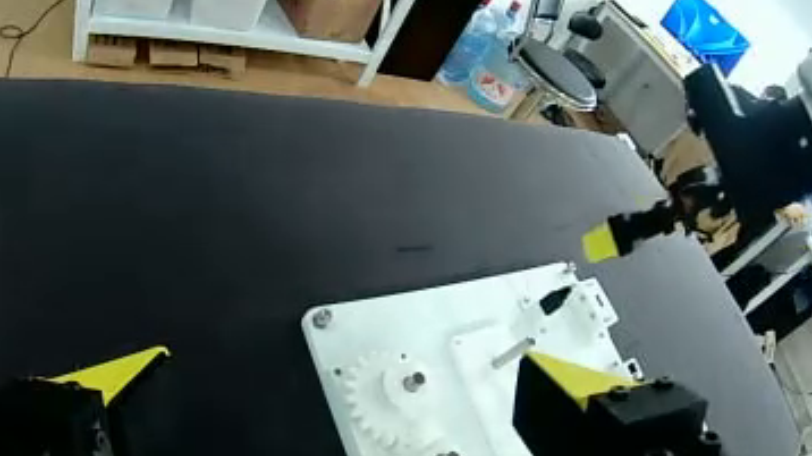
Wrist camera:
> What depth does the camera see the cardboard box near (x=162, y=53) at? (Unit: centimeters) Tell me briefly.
Maybe 144.5 centimetres.
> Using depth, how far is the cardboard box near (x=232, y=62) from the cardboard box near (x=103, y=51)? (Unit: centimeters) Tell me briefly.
approx 43.9 centimetres
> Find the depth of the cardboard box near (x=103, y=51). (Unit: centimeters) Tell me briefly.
About 133.0 centimetres from the camera.
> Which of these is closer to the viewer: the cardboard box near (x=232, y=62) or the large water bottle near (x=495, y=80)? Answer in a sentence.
Pretty sure it's the cardboard box.
